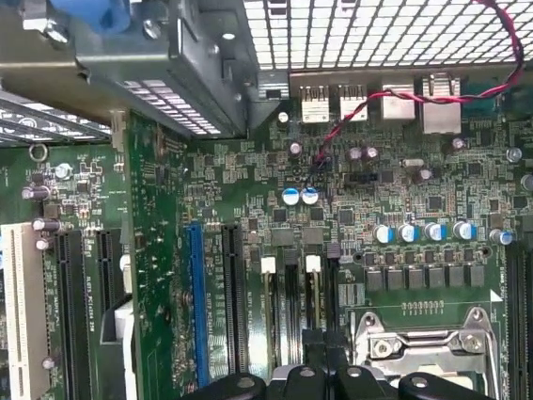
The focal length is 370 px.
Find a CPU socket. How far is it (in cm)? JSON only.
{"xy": [428, 340], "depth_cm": 18.7}
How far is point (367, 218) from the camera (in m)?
0.19
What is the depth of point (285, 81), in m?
0.16
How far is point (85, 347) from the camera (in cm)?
18.7
